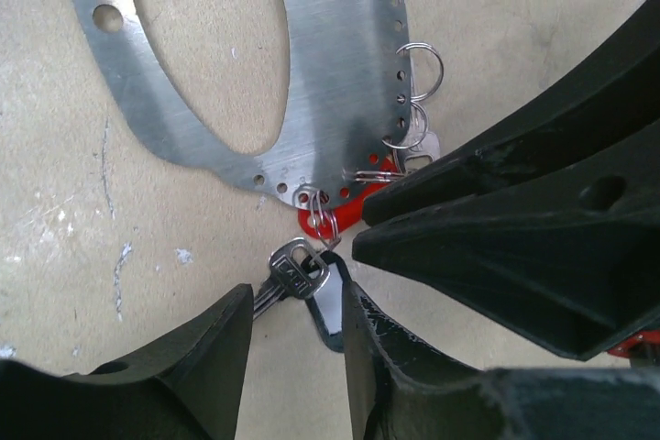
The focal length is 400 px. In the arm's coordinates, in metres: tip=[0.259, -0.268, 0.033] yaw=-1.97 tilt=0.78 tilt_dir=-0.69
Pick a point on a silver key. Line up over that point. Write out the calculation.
Silver key: at (295, 271)
Spot straight below the gripper: (288, 279)
Error right in the picture ≈ 0.003 m
Error up in the picture ≈ 0.003 m
Picture right, in the arm's axes = (cos(yaw), sin(yaw)) = (cos(-1.97), sin(-1.97)) = (-0.389, -0.921)
Picture up, in the arm's axes = (-sin(yaw), cos(yaw)) = (0.921, -0.389)
Move = error right × picture right + error up × picture up = 0.003 × (-0.389, -0.921) + 0.003 × (0.921, -0.389) = (0.002, -0.004) m
Goal = tip + move = (0.259, -0.268) + (0.002, -0.004) = (0.261, -0.272) m
Distance to move = √(0.002² + (-0.004)²) = 0.004 m
Lined up already (within 0.02 m)? 0.004 < 0.02, so yes
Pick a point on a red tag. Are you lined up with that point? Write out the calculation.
Red tag: at (340, 217)
Spot straight below the gripper: (288, 279)
Error right in the picture ≈ 0.022 m
Error up in the picture ≈ 0.025 m
Picture right, in the arm's axes = (cos(yaw), sin(yaw)) = (cos(-1.97), sin(-1.97)) = (-0.389, -0.921)
Picture up, in the arm's axes = (-sin(yaw), cos(yaw)) = (0.921, -0.389)
Move = error right × picture right + error up × picture up = 0.022 × (-0.389, -0.921) + 0.025 × (0.921, -0.389) = (0.014, -0.030) m
Goal = tip + move = (0.259, -0.268) + (0.014, -0.030) = (0.273, -0.298) m
Distance to move = √(0.014² + (-0.030)²) = 0.033 m
Lined up (within 0.02 m)? 0.033 ≥ 0.02, so no
